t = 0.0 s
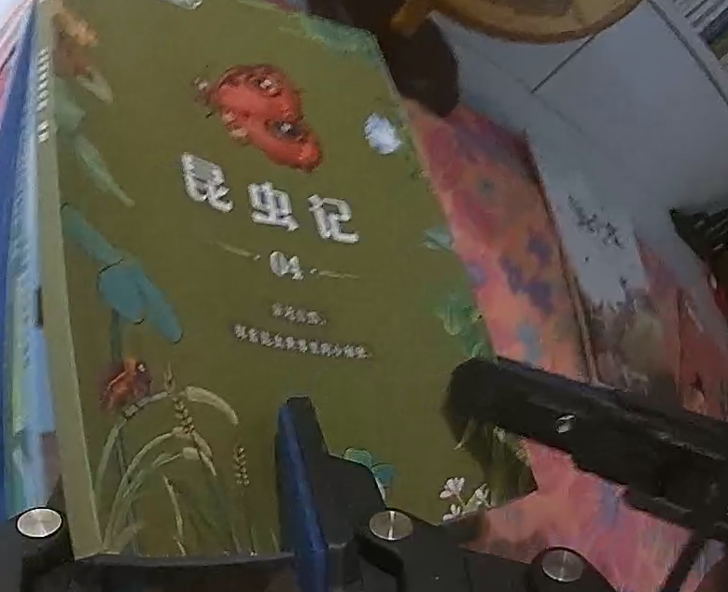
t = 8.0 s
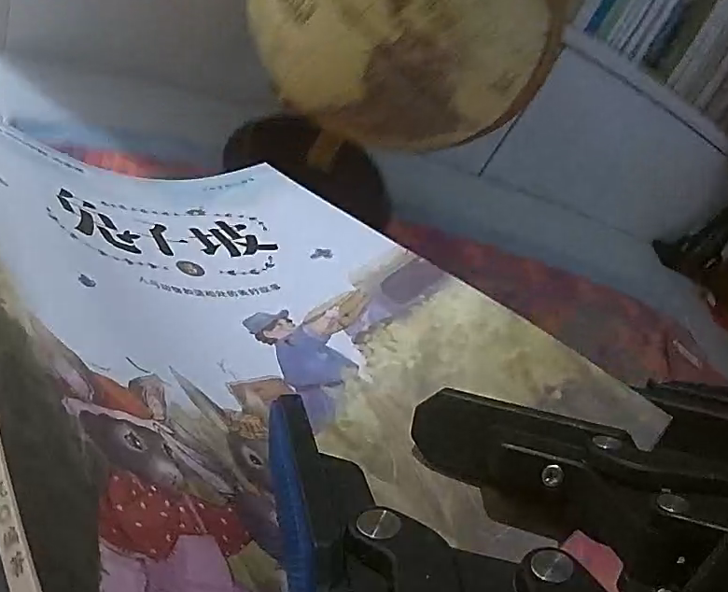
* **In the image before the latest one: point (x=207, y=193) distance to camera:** 0.155 meters
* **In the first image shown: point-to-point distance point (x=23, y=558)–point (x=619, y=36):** 0.620 meters
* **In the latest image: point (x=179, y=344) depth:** 0.139 meters
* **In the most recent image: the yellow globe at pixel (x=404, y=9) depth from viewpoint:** 0.255 meters
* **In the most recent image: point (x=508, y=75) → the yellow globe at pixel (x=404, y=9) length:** 0.075 meters
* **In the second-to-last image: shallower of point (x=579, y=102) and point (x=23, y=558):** point (x=23, y=558)
